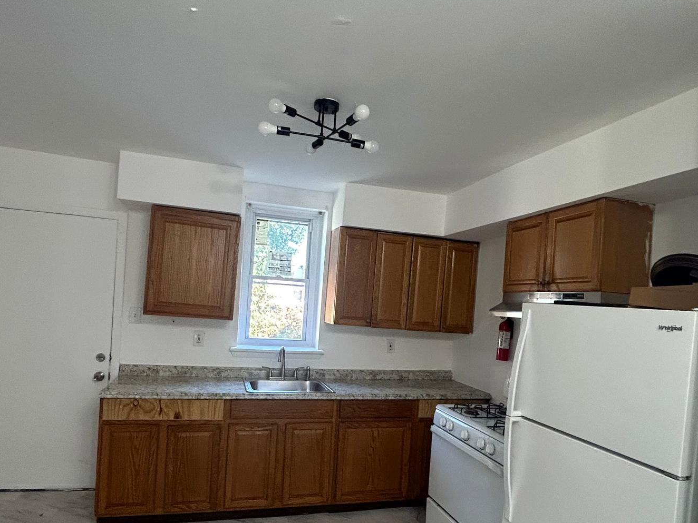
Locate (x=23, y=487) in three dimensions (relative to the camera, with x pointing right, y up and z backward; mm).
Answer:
(-2364, -1650, -3018)

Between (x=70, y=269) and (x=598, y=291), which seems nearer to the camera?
(x=598, y=291)

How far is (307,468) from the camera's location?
10.00ft

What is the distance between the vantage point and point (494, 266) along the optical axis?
12.0 feet

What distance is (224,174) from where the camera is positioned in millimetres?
3354

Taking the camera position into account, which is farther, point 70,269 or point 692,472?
point 70,269

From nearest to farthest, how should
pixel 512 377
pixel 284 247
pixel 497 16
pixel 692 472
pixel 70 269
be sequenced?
pixel 692 472
pixel 497 16
pixel 512 377
pixel 70 269
pixel 284 247

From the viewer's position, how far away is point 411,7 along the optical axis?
1.53 metres

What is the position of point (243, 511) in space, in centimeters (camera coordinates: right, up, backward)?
(-74, -176, -295)

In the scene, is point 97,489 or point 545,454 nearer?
point 545,454

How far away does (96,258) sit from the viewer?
10.9ft

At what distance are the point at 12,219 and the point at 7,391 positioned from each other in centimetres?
123

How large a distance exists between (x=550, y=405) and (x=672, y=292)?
596 mm

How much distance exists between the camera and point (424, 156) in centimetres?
288

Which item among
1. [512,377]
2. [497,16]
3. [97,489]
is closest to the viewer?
[497,16]

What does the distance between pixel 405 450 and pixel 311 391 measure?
839mm

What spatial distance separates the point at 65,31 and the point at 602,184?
237 centimetres

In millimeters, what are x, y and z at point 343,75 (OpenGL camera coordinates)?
(-25, 752, -1967)

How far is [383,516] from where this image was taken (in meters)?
3.12

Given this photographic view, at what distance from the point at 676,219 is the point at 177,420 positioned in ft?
9.98

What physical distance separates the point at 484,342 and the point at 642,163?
1923 millimetres

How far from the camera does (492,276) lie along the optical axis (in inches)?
144

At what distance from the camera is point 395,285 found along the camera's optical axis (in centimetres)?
360
